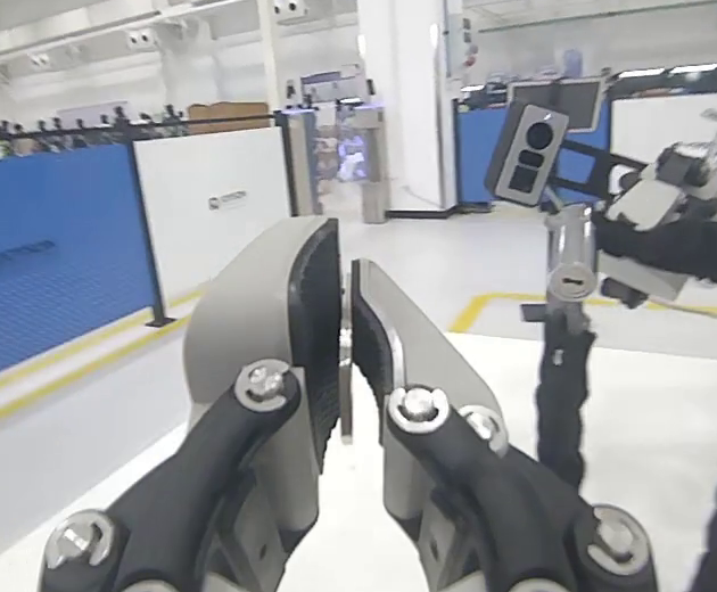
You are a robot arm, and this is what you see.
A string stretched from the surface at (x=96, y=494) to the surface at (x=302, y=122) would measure 3.60 m.
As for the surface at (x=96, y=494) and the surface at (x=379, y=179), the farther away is the surface at (x=379, y=179).
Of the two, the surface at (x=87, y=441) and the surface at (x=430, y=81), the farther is the surface at (x=430, y=81).
